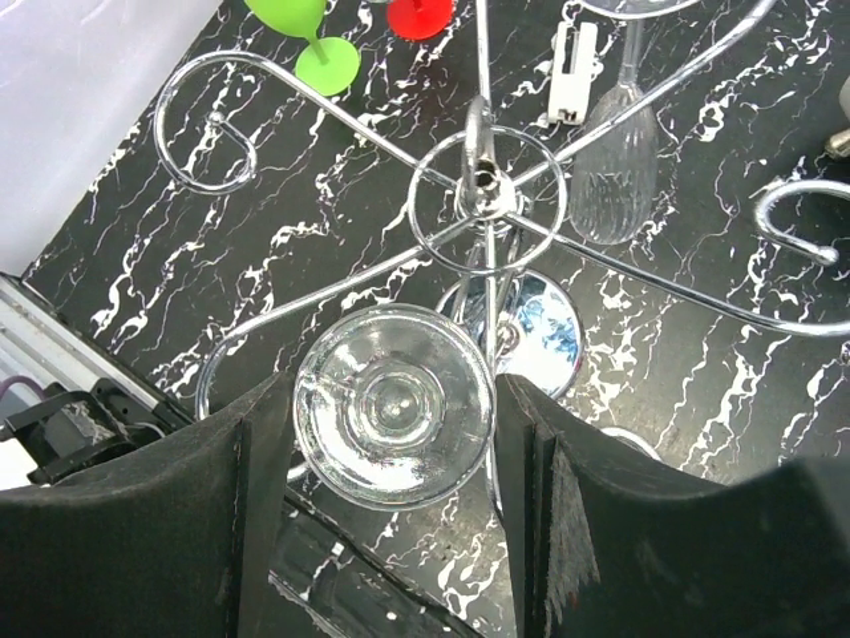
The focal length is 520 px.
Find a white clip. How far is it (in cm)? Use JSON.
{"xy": [571, 87], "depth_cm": 50.4}
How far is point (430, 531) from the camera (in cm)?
47.4
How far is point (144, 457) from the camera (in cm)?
8.5
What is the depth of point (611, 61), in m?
0.532
